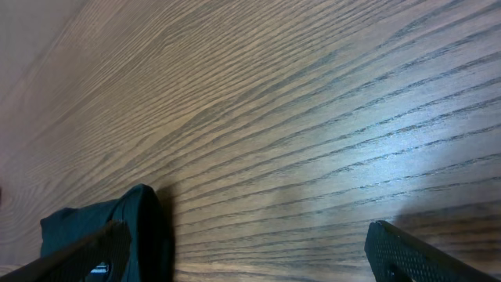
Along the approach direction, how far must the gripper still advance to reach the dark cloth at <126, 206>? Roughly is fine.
9 cm
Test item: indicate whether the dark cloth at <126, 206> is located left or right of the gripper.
left
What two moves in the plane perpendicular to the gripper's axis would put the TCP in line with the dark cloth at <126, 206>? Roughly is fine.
10 cm to the left, 6 cm down
